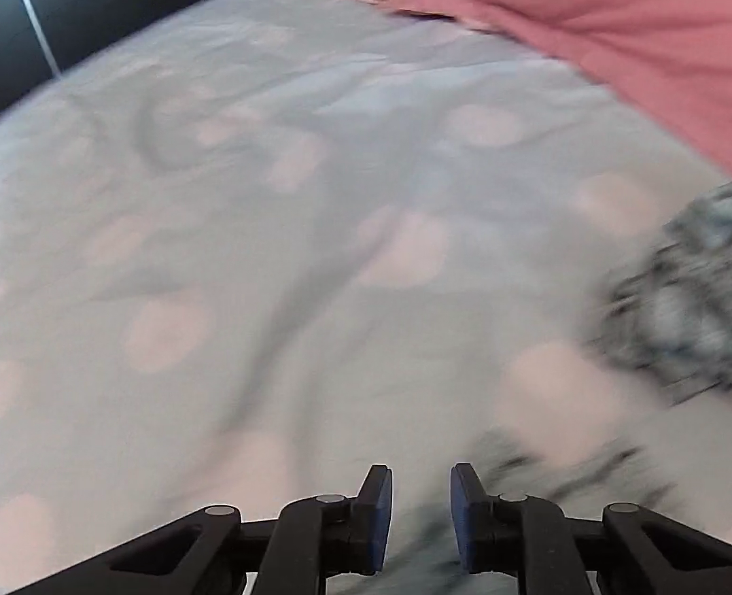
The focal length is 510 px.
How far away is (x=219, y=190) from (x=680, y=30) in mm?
488

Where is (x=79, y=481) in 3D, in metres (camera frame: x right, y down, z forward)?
(-0.183, 0.107, 0.268)

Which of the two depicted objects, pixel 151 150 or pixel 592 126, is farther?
pixel 151 150

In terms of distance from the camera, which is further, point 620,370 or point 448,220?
point 448,220

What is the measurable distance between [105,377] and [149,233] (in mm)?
146

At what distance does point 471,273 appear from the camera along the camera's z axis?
0.319 m

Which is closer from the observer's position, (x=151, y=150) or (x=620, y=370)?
(x=620, y=370)

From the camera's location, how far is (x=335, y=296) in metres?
0.325

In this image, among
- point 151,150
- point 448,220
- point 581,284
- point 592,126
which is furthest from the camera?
point 151,150

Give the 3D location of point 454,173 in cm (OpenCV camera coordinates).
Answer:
(6.8, -9.9, 39.0)

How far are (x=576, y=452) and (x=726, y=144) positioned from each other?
340mm

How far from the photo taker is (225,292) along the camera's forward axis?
0.346m

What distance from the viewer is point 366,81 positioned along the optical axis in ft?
1.731

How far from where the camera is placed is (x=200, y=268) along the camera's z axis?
0.369 meters

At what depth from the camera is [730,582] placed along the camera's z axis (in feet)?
0.166

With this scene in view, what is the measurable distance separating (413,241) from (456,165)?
94 millimetres

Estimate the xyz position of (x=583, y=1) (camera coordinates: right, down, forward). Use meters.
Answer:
(0.236, -0.352, 0.478)

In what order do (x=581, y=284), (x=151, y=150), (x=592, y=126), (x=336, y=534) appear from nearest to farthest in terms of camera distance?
(x=336, y=534) < (x=581, y=284) < (x=592, y=126) < (x=151, y=150)

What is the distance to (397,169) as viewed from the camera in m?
0.403

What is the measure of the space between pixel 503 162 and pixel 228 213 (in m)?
0.226

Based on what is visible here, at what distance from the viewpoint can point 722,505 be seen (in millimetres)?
192

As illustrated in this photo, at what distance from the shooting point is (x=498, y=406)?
255 mm

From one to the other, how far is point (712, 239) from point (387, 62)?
16.87 inches
